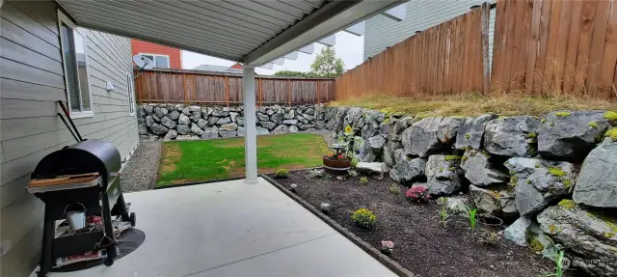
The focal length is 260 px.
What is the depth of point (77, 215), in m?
1.999
